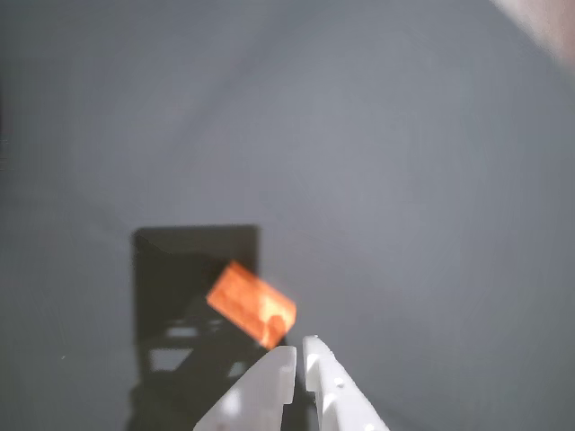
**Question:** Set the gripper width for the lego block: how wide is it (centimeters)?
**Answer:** ~2.2 cm

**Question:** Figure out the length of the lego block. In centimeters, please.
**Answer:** ~3.7 cm

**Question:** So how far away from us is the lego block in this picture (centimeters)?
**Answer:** ~13.1 cm

